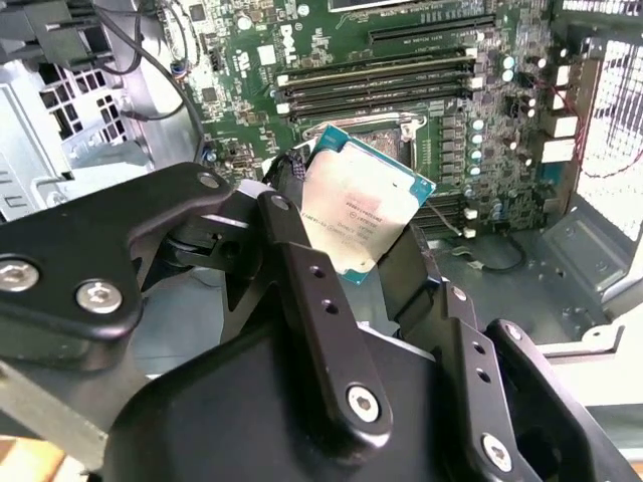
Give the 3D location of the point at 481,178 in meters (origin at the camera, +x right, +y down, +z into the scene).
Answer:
(0.144, -0.053, 0.353)

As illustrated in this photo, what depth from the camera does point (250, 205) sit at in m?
0.12

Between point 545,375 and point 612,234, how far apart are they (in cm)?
22.7

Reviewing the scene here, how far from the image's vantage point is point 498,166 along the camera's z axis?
34.7cm

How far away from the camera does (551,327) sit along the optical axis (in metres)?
0.27

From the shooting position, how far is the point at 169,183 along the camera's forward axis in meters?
0.10

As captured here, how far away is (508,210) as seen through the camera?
370 millimetres

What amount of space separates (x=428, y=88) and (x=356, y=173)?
0.687ft

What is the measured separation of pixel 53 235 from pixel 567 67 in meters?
0.34

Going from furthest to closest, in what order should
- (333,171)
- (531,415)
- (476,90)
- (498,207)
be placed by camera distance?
(498,207) > (476,90) > (333,171) > (531,415)

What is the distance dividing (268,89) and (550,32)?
0.22m

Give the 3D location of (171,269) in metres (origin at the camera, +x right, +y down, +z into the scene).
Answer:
(-0.039, 0.008, 0.103)

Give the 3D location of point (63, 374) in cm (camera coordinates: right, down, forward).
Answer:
(-4.0, 2.1, 6.1)

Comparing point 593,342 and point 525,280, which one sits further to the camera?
point 525,280

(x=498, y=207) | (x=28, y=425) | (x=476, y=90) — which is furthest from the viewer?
(x=498, y=207)

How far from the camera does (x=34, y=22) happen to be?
0.751 ft

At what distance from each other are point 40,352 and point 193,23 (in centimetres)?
30.0

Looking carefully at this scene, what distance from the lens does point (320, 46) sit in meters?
0.30

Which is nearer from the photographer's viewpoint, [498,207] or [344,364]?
[344,364]

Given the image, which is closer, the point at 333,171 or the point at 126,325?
the point at 126,325

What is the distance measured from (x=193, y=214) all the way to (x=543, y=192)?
34.0cm

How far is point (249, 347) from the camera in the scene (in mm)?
73

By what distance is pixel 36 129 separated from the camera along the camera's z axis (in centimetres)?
25.9
